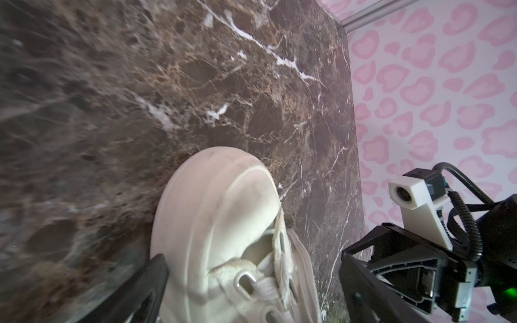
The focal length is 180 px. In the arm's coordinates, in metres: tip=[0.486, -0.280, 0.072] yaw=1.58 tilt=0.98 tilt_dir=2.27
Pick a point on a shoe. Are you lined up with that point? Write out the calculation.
Shoe: at (241, 276)
Spot straight below the gripper: (233, 259)
Gap right in the picture ≈ 0.002 m
Gap up in the picture ≈ -0.008 m
Picture right, in the arm's axes = (cos(yaw), sin(yaw)) = (cos(1.58), sin(1.58)) = (-0.009, 1.000)
Picture up, in the arm's axes = (-sin(yaw), cos(yaw)) = (-1.000, -0.009)
Move = gap right × picture right + gap up × picture up = 0.002 × (-0.009, 1.000) + (-0.008) × (-1.000, -0.009) = (0.008, 0.002) m
Goal = tip + move = (0.486, -0.280) + (0.008, 0.002) = (0.494, -0.278) m
Length of the move = √(0.008² + 0.002²) = 0.008 m
Lined up (within 0.02 m)? 0.008 < 0.02, so yes
